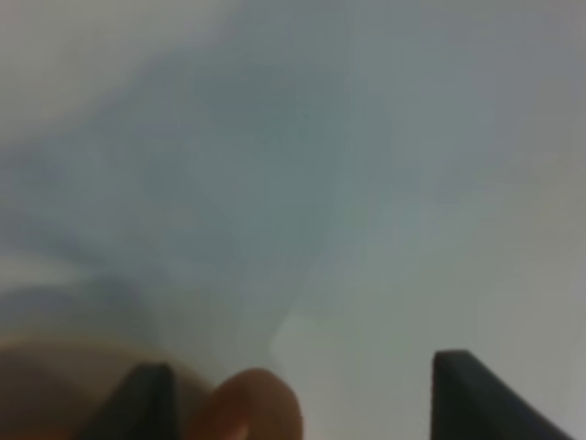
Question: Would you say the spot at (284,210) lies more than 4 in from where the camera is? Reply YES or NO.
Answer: YES

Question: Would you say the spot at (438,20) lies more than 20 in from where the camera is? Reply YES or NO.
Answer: NO

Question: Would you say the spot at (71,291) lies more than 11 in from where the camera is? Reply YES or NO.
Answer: NO

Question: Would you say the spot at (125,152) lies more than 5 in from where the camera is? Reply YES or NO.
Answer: YES

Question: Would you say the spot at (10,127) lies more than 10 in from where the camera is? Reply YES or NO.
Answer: NO

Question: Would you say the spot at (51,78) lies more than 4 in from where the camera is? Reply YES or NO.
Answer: YES

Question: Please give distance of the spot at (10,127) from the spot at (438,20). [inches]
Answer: 4 in

